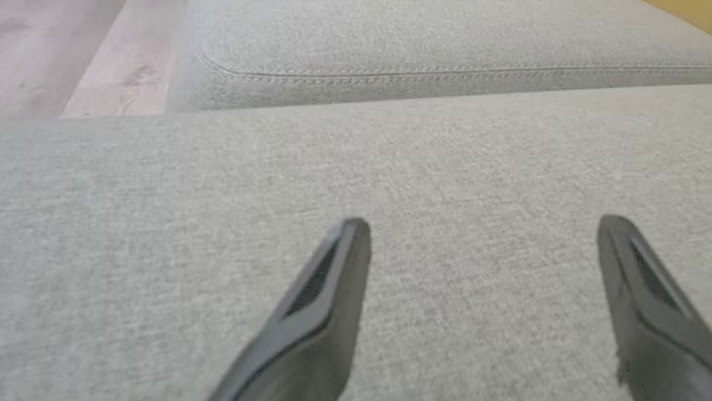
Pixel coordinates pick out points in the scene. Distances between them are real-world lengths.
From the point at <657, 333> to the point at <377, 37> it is 0.435 metres.
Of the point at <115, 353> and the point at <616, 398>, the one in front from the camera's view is the point at <616, 398>.
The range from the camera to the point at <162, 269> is 0.154 metres.
